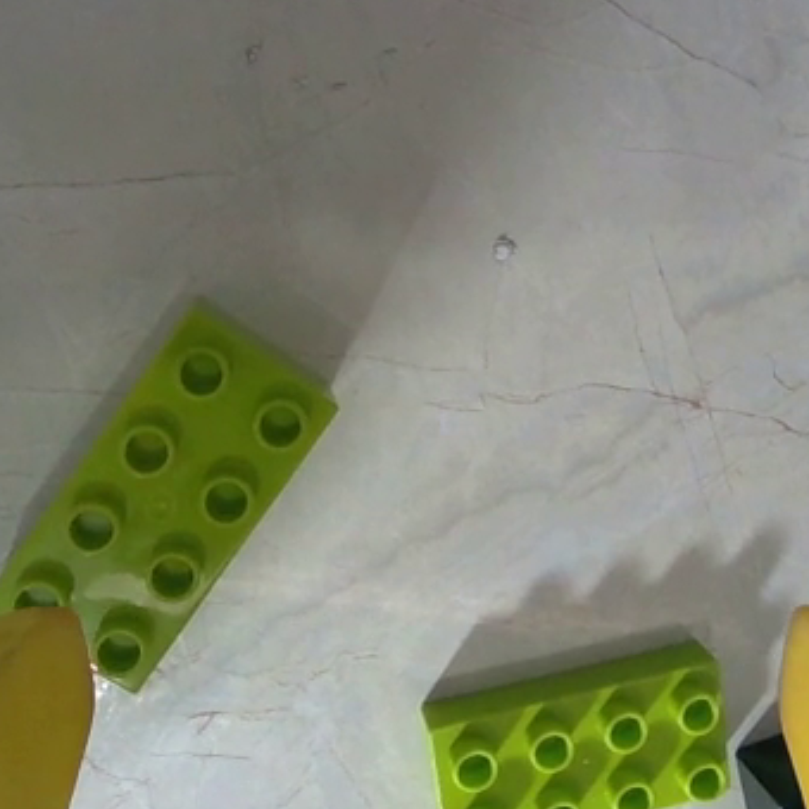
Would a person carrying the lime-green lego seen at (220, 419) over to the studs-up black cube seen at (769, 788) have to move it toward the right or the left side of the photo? right
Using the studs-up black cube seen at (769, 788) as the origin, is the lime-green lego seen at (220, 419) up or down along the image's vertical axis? up
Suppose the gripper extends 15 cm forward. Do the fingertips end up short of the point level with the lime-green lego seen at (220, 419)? no
